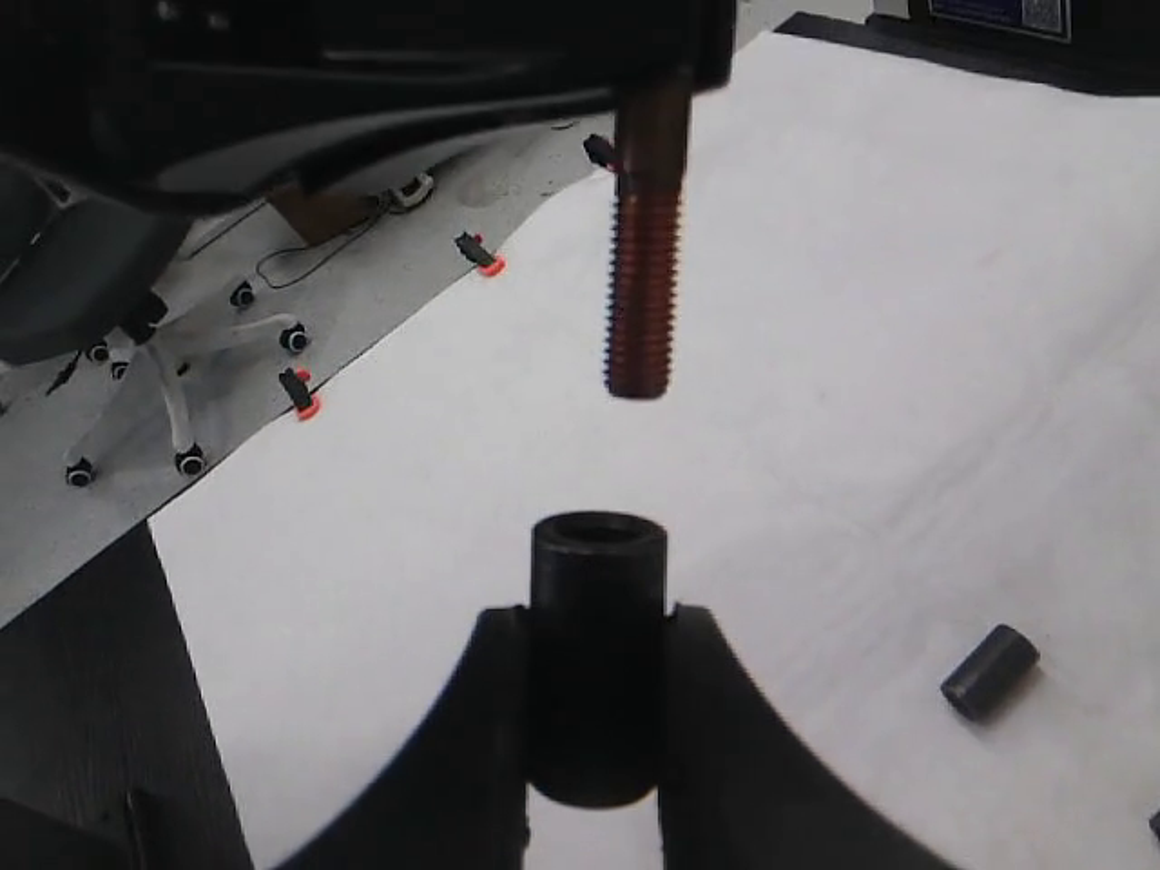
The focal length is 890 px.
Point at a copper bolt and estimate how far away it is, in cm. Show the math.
Position in the image: (655, 113)
Edge pixels: (631, 398), (655, 85)
Size in pixels = sqrt((655 - 631)^2 + (398 - 85)^2) = 314 px
Real size ≈ 3.9 cm
Distance from the camera = focal length * real size / size in pixels = 890 * 3.9 / 314 = 11.1 cm
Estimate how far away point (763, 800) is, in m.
0.074
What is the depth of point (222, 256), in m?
2.762
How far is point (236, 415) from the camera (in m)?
2.097
